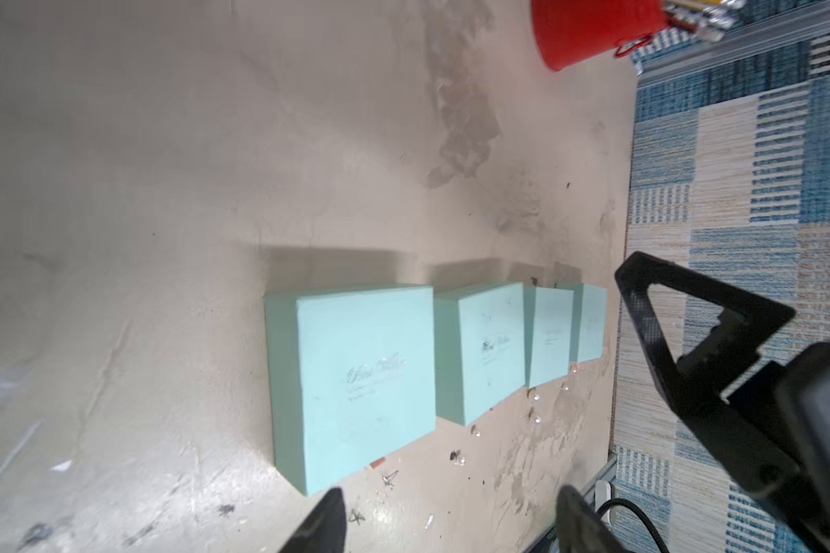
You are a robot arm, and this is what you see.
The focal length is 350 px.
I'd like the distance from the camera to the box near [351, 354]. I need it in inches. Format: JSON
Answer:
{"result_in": 7.1}
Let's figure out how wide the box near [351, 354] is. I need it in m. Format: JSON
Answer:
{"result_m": 0.092}
